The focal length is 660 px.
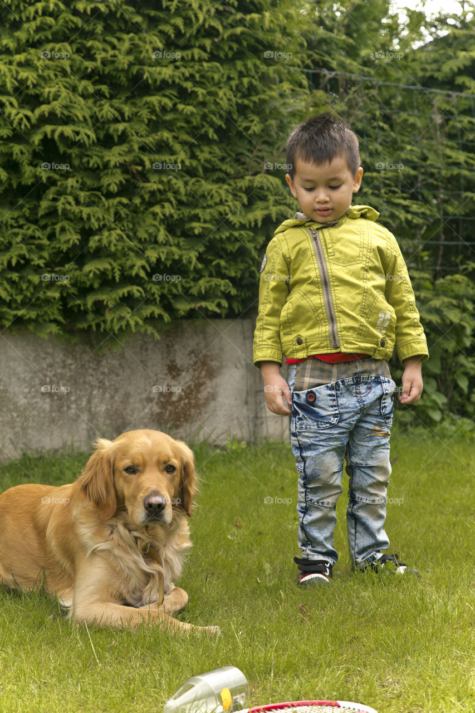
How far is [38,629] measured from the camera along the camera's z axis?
2.48 m

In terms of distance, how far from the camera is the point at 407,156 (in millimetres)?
6441

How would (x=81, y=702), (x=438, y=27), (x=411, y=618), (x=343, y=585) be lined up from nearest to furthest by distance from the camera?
1. (x=81, y=702)
2. (x=411, y=618)
3. (x=343, y=585)
4. (x=438, y=27)

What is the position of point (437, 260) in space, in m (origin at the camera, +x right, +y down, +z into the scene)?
(2.03, -0.97, 6.69)

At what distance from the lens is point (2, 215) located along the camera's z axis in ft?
16.1

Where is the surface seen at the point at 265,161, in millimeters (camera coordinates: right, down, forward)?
(240, -1653, 5590)

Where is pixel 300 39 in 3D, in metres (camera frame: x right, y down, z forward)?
(0.55, -2.79, 5.82)

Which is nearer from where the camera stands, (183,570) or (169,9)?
(183,570)

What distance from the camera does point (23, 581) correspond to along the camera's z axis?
2965 mm

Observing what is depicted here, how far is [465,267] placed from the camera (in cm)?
661

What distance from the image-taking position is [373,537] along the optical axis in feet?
9.87

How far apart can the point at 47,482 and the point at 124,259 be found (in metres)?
1.74

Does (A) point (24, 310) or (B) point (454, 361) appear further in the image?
(B) point (454, 361)

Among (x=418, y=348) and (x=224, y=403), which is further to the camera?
(x=224, y=403)

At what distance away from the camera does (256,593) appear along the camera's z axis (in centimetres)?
286

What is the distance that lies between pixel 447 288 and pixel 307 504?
4.11m

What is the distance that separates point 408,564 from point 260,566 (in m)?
0.71

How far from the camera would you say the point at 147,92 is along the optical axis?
5.21 metres

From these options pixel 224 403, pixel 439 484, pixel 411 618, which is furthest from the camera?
pixel 224 403

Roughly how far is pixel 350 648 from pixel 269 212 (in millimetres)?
3852

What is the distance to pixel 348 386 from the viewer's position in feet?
9.50

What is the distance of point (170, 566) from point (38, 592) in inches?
23.7

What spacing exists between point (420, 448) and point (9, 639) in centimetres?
406
